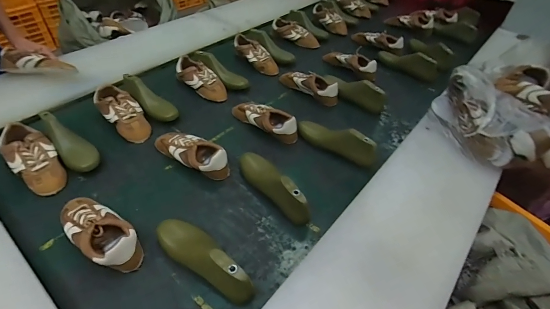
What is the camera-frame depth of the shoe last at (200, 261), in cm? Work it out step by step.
Opposite edges: (158, 224), (254, 293)
Physical size across the view: about 23.1 cm
Size in pixels = sqrt((254 - 158)^2 + (293 - 224)^2) = 118 px
Focal length: about 300 px
Distance from the camera = focal length * physical size / size in pixels = 300 * 23.1 / 118 = 58.7 cm
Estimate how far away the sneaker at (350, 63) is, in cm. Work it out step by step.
Opposite edges: (323, 55), (375, 80)
Physical size across the view: about 22.2 cm
Size in pixels = sqrt((375 - 323)^2 + (80 - 55)^2) = 58 px
Distance from the camera = focal length * physical size / size in pixels = 300 * 22.2 / 58 = 114.8 cm
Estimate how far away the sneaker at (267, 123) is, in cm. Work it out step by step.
Opposite edges: (233, 107), (297, 139)
Physical size across the view: about 21.4 cm
Size in pixels = sqrt((297 - 233)^2 + (139 - 107)^2) = 72 px
Distance from the camera = focal length * physical size / size in pixels = 300 * 21.4 / 72 = 89.2 cm
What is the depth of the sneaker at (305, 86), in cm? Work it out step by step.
Opposite edges: (281, 74), (337, 102)
Physical size across the view: about 21.8 cm
Size in pixels = sqrt((337 - 281)^2 + (102 - 74)^2) = 63 px
Distance from the camera = focal length * physical size / size in pixels = 300 * 21.8 / 63 = 103.8 cm
